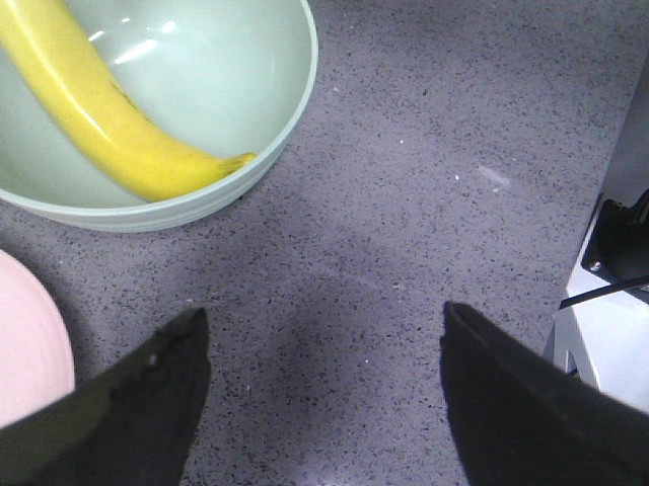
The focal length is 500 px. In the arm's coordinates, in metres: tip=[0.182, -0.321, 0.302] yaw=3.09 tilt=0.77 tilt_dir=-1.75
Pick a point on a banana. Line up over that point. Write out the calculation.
Banana: pixel (48, 46)
Spot straight below the gripper: (274, 406)
Gap right in the picture ≈ -0.129 m
Gap up in the picture ≈ 0.166 m
Picture right, in the arm's axes = (cos(yaw), sin(yaw)) = (cos(3.09), sin(3.09)) = (-0.999, 0.052)
Picture up, in the arm's axes = (-sin(yaw), cos(yaw)) = (-0.052, -0.999)
Move = gap right · picture right + gap up · picture up = -0.129 · (-0.999, 0.052) + 0.166 · (-0.052, -0.999) = (0.120, -0.173) m
Goal = tip + move = (0.182, -0.321) + (0.120, -0.173) = (0.302, -0.494) m
Distance to move = √(0.120² + (-0.173)²) = 0.211 m
Lined up to begin with (within 0.02 m)? 0.211 ≥ 0.02, so no
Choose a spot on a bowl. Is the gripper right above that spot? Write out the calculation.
Bowl: pixel (219, 71)
Spot straight below the gripper: (274, 406)
Gap right in the picture ≈ -0.050 m
Gap up in the picture ≈ 0.210 m
Picture right, in the arm's axes = (cos(yaw), sin(yaw)) = (cos(3.09), sin(3.09)) = (-0.999, 0.052)
Picture up, in the arm's axes = (-sin(yaw), cos(yaw)) = (-0.052, -0.999)
Move = gap right · picture right + gap up · picture up = -0.050 · (-0.999, 0.052) + 0.210 · (-0.052, -0.999) = (0.039, -0.212) m
Goal = tip + move = (0.182, -0.321) + (0.039, -0.212) = (0.221, -0.533) m
Distance to move = √(0.039² + (-0.212)²) = 0.216 m
Lined up (within 0.02 m)? 0.216 ≥ 0.02, so no
